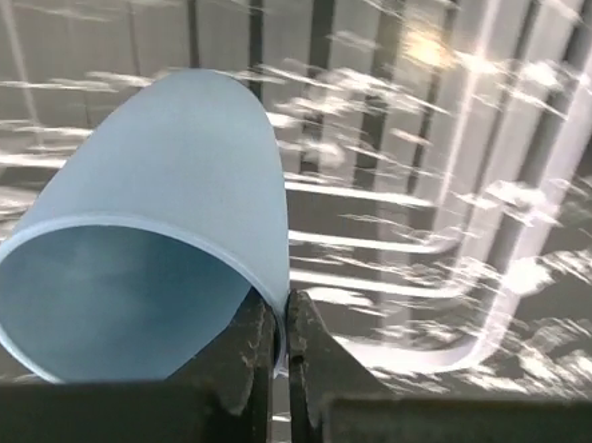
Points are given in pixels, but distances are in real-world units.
(1) Compute the norm of the vector from the spot at pixel (434, 115) to the spot at pixel (481, 324).
Solution: 6.1 inches.
(2) what depth is the spot at pixel (301, 302) at
Solution: 5.1 inches.
(3) Which sits in front relative to the camera, the spot at pixel (397, 99) or the spot at pixel (493, 362)?
Solution: The spot at pixel (397, 99).
(4) Find the depth of the spot at pixel (528, 271).
Solution: 12.7 inches.
(5) Determine whether the spot at pixel (434, 115) is positioned at a distance of less than 4 inches from the camera. Write 1 for yes and 0 for no.
Solution: 0
(6) Let me know the depth of the spot at pixel (481, 324).
Solution: 13.8 inches.
(7) Let me check the distance from the spot at pixel (493, 362) to the spot at pixel (75, 340).
Solution: 12.0 inches.
